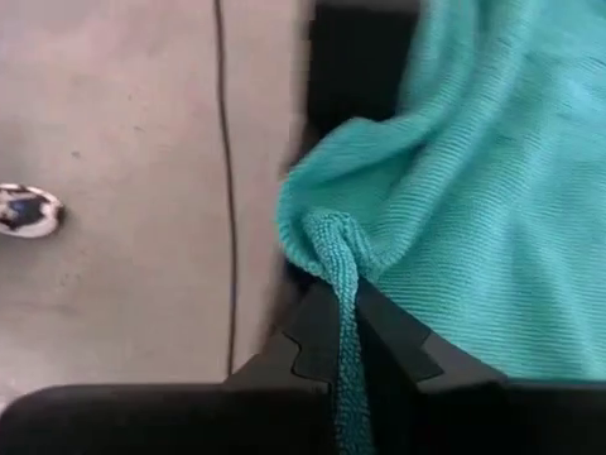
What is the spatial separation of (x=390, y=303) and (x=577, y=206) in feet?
0.294

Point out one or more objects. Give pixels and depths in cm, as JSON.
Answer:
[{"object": "towel", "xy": [537, 190], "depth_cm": 13.4}]

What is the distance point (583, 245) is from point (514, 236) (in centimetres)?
2.3

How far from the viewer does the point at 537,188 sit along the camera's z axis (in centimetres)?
13.4

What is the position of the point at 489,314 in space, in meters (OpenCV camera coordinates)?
(0.056, 0.026, 0.122)

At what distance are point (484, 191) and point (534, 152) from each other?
2.4 cm

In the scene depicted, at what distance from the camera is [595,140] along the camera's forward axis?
14.0 centimetres

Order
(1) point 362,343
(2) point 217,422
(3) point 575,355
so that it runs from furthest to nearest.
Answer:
(3) point 575,355, (1) point 362,343, (2) point 217,422

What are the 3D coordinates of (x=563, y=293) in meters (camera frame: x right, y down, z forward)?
(0.079, 0.020, 0.122)

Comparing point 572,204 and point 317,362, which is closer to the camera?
point 317,362

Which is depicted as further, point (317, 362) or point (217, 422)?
point (317, 362)

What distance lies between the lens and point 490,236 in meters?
0.125

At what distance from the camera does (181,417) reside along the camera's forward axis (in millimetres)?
34

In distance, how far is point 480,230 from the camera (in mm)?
124

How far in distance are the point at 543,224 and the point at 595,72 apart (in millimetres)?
65

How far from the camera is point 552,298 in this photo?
122mm

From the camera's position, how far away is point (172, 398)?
0.034 m

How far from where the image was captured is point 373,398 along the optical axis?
0.077 meters
